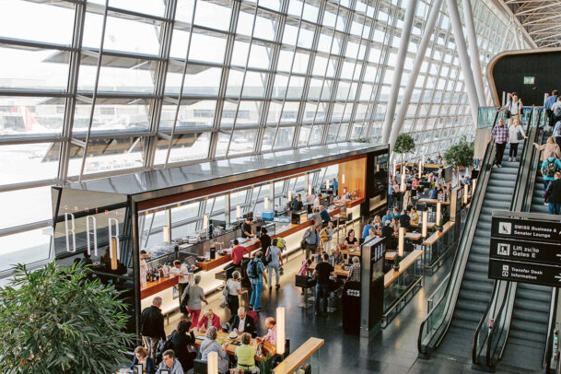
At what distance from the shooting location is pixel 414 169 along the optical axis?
30495 mm

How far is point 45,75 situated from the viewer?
10.8 m

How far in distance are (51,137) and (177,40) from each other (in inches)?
173

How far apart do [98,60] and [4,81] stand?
6.81ft

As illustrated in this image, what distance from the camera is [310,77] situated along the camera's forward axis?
19565 mm

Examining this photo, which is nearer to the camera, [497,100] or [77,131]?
[77,131]

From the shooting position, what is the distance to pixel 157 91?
13.5 m

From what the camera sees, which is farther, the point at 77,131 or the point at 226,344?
the point at 77,131

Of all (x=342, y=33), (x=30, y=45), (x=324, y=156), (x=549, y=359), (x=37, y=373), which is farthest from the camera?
(x=342, y=33)

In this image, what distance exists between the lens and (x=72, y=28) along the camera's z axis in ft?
36.1

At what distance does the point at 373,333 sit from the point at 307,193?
9.52 meters

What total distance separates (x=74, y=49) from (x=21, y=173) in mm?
2750

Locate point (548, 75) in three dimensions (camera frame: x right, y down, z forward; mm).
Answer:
(12242, -5110, 23795)

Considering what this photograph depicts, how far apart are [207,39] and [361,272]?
26.7ft

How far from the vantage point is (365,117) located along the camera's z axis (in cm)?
2524

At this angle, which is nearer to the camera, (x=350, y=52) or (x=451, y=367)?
(x=451, y=367)

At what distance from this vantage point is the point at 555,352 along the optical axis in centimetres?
809

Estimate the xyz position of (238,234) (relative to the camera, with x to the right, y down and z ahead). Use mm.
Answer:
(-1143, 1286, 14269)

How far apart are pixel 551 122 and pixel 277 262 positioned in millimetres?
9160

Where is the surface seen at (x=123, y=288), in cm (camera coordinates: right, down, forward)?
(-255, 166, 864)

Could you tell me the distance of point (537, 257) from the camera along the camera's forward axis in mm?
7146

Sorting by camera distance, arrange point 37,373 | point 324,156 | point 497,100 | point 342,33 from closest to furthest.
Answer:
point 37,373
point 324,156
point 342,33
point 497,100

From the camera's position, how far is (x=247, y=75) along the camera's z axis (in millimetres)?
16523
